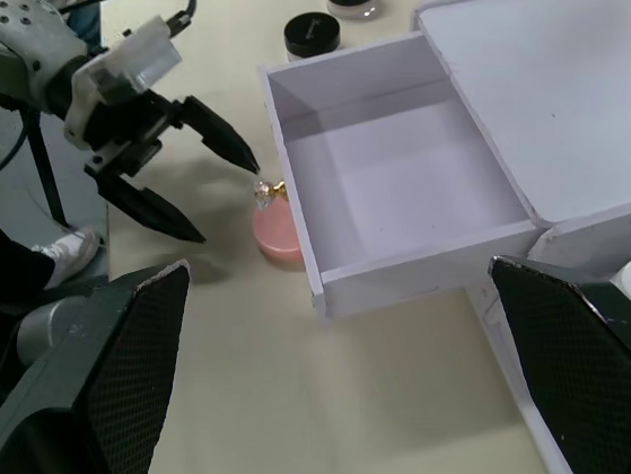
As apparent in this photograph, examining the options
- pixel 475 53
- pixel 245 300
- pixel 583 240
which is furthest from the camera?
pixel 245 300

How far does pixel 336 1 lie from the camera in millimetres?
444

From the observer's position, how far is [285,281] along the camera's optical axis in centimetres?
30.6

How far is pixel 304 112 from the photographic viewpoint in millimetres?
283

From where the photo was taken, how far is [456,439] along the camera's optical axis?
0.251 metres

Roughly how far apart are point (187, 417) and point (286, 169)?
0.165 meters

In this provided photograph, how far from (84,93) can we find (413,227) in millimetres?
204

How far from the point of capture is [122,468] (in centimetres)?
6.4

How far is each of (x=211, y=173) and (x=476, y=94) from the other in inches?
8.42

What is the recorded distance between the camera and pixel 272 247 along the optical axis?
0.313 metres

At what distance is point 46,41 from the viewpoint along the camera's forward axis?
0.275 m

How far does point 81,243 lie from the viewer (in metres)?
1.156

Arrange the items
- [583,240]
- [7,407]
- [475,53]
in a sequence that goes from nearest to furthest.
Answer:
[7,407], [583,240], [475,53]

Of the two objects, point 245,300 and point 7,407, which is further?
point 245,300

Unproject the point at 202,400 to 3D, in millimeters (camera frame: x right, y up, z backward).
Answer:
(-69, -100, -271)

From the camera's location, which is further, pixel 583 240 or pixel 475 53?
pixel 475 53

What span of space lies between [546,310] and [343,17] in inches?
17.23

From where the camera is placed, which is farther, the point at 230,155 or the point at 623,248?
the point at 230,155

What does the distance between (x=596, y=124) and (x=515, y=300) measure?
154 mm

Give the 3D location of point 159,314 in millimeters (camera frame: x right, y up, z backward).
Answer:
(-28, -14, -80)

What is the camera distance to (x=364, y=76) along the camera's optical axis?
276 mm

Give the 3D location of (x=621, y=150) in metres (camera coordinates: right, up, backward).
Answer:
(0.134, 0.038, -0.197)

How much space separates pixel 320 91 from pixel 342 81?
0.60 inches
